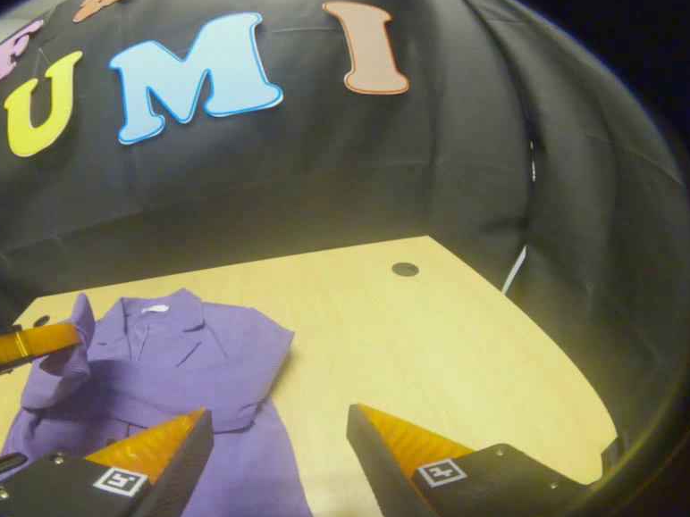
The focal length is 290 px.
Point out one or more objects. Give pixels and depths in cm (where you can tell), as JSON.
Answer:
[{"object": "table", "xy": [459, 355], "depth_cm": 36.5}, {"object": "sleeve", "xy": [71, 365]}]

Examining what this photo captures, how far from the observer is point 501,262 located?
0.70 meters

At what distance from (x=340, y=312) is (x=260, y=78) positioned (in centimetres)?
51.3

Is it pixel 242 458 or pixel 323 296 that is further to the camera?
pixel 323 296

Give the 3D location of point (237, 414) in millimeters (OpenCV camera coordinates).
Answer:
(-104, 186, 243)

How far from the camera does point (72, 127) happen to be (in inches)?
13.88

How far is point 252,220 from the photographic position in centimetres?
58.2

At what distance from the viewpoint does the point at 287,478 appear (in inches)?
7.82

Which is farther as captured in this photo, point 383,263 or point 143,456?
point 383,263

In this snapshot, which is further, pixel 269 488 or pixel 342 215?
pixel 342 215

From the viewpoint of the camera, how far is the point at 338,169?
578 mm

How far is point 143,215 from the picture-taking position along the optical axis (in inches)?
19.85

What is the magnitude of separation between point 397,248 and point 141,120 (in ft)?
2.12

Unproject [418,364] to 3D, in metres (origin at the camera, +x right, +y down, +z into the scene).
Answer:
(0.106, 0.156, 0.355)

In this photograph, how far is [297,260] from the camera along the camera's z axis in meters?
0.63

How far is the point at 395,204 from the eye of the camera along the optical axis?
0.66 meters

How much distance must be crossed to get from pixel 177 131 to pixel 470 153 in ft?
2.06

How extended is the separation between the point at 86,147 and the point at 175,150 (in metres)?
0.23
